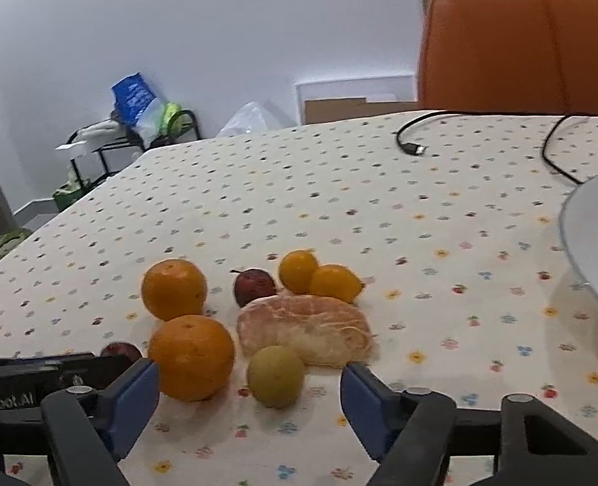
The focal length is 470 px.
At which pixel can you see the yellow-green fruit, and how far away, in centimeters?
(276, 374), 19.8 centimeters

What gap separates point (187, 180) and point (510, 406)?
0.434 m

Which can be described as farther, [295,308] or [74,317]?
[74,317]

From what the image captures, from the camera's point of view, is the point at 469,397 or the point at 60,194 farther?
the point at 60,194

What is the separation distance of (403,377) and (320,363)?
4.0 centimetres

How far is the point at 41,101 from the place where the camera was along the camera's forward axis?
2132 millimetres

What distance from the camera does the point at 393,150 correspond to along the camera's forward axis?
1.453 feet

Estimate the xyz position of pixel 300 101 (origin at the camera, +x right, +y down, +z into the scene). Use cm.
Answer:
(1.4, -54.1, 174.3)

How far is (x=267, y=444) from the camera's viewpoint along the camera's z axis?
0.604 feet

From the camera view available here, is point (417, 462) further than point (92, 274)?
No

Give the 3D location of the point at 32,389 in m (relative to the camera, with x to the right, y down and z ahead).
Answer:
(-0.089, 0.049, 0.134)

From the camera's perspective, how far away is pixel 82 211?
46.7 centimetres

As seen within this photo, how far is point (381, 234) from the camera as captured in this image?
12.38 inches

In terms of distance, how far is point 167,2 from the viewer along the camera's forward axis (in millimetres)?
1688

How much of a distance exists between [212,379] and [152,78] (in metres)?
1.952

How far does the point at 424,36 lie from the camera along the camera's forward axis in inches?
21.52

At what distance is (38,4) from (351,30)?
1521 millimetres

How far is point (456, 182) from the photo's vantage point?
36.2cm
